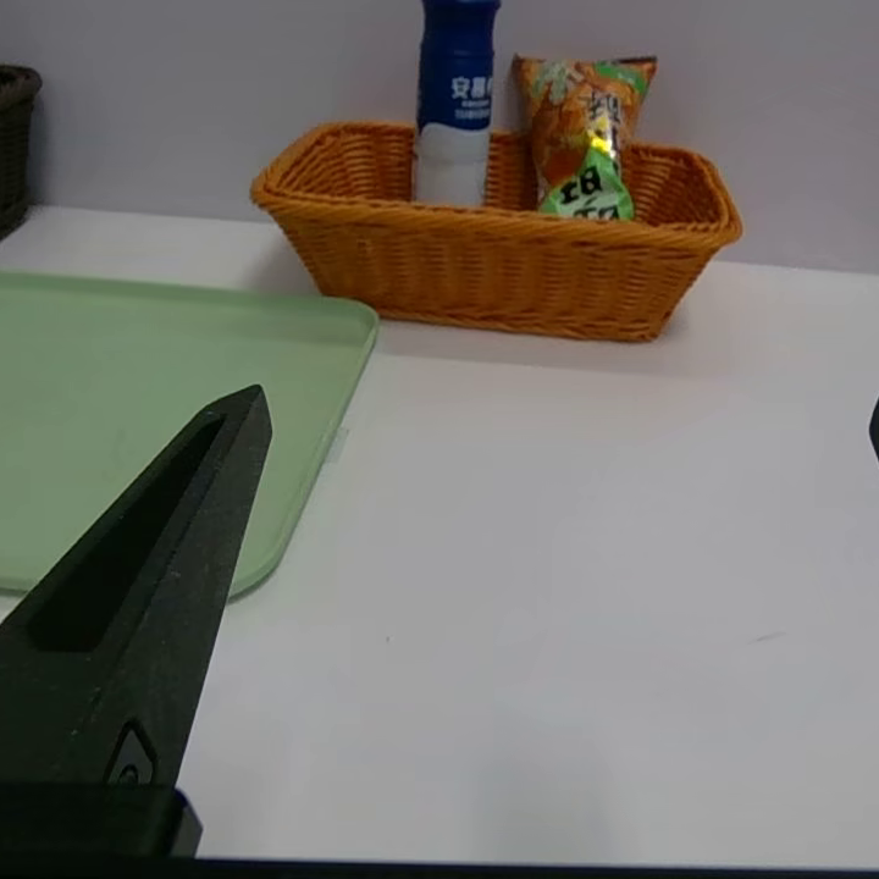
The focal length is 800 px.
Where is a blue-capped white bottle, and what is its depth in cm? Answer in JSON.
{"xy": [447, 181], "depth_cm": 50.3}
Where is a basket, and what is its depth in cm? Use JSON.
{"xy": [501, 266], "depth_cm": 47.6}
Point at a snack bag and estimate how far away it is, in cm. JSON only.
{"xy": [582, 95], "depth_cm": 51.9}
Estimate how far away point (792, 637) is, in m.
0.310
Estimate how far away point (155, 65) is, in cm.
59.1
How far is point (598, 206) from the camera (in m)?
0.499
